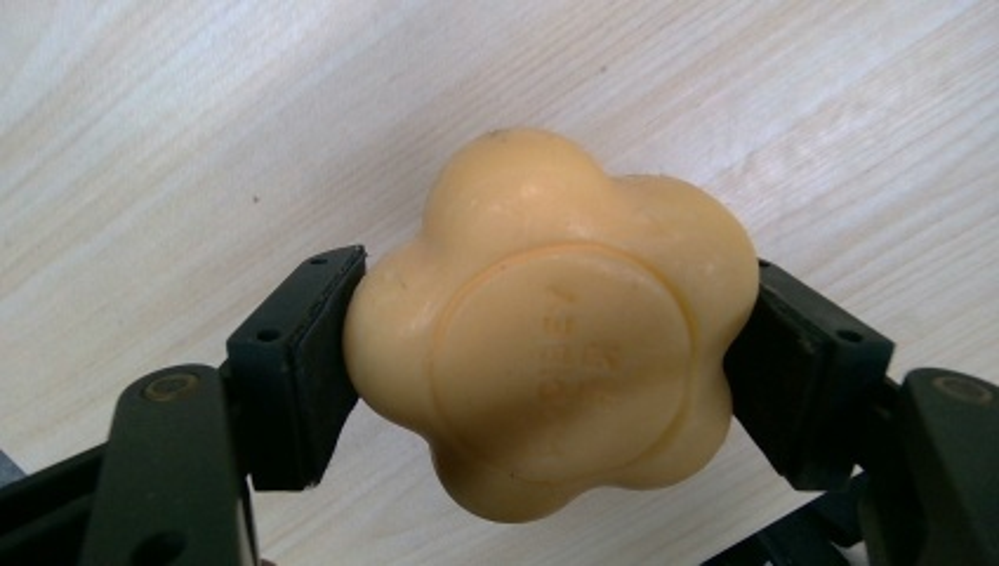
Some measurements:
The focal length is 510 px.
Find the depth of the flower-shaped soap.
Answer: 71 mm
I need the width of the flower-shaped soap.
Answer: 63 mm
